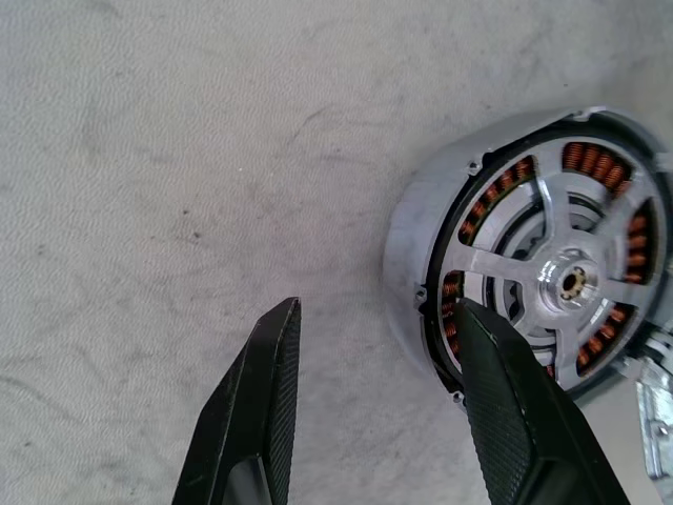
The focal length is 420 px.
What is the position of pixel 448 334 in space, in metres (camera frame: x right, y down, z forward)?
(0.034, 0.024, 0.120)

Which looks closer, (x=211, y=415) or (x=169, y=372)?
(x=211, y=415)

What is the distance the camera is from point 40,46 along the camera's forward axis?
96 millimetres

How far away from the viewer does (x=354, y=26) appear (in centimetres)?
11.9

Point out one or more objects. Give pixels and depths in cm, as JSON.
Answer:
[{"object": "silver spoked rotor", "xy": [574, 279], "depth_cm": 13.5}]

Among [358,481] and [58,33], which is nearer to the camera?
[58,33]

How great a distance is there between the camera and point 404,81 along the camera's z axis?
128mm

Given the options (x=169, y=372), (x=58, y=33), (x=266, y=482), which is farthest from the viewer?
(x=169, y=372)

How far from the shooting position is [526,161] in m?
0.114

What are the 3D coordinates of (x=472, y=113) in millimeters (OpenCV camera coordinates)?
(48, -46, 138)

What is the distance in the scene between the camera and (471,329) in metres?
0.089

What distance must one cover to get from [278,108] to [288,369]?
73 mm

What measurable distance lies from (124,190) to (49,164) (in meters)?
0.018

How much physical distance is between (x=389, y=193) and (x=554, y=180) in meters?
0.049

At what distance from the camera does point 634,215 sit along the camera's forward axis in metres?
0.139

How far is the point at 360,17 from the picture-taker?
4.70 inches

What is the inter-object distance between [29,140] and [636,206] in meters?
0.181

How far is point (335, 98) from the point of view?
122 mm
